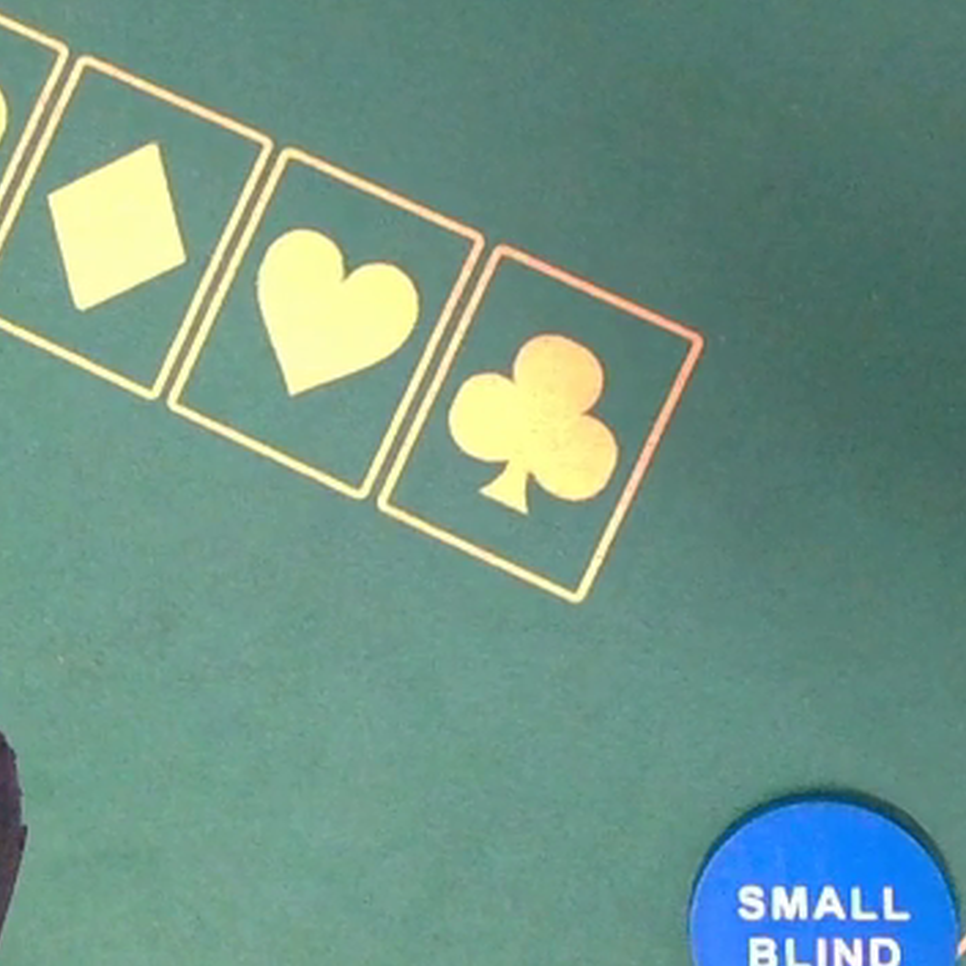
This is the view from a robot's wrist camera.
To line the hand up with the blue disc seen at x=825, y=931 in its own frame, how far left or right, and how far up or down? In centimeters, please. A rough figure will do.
Aligning the claw with the blue disc seen at x=825, y=931 in the gripper's own frame takes 6 centimetres to the right and 10 centimetres down.
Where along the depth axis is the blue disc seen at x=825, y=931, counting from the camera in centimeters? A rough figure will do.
The blue disc seen at x=825, y=931 sits about 20 centimetres away.
